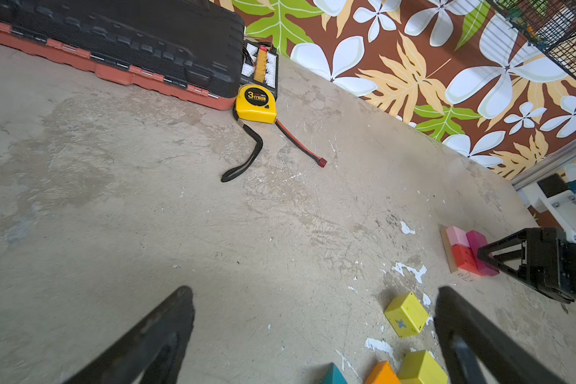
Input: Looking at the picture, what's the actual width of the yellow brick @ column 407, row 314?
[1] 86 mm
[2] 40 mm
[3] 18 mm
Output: [2]
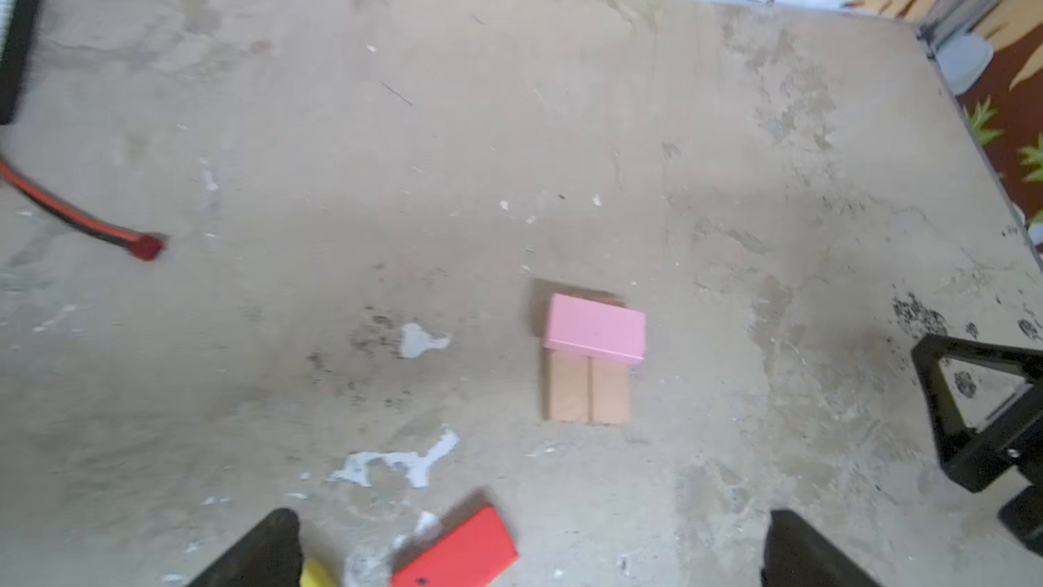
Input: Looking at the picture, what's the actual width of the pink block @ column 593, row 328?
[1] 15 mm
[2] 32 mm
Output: [2]
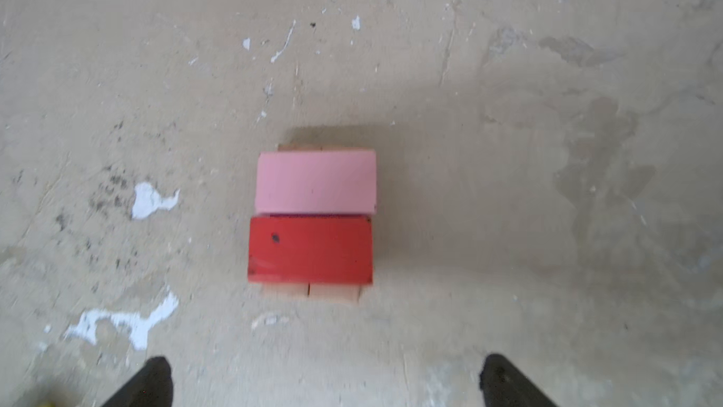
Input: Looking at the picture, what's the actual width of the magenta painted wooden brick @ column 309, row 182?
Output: 29 mm
